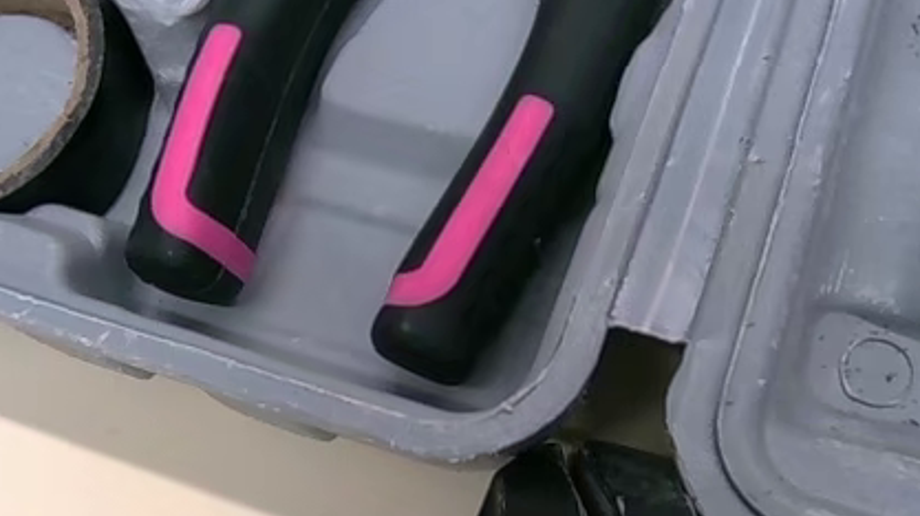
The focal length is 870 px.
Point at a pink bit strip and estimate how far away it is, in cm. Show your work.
Pixel: (435, 278)
Edge pixels: (410, 304), (550, 104)
Apparent size = √((550 − 410)² + (304 − 104)²) = 244 px
Actual size ≈ 2.7 cm
Distance from the camera = focal length × actual size / apparent size = 870 × 2.7 / 244 = 9.6 cm
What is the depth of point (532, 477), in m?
0.090
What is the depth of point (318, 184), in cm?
11.3
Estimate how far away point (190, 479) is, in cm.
11.0
